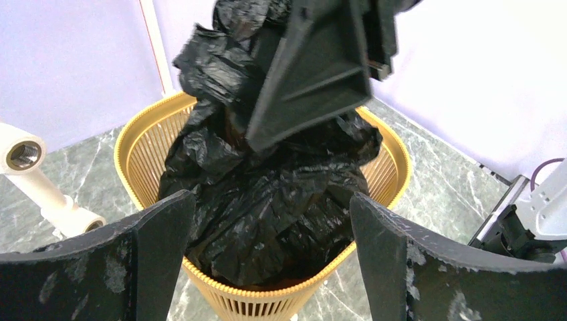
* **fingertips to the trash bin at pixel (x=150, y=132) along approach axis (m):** 0.13
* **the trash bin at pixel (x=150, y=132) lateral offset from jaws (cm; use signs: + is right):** -13
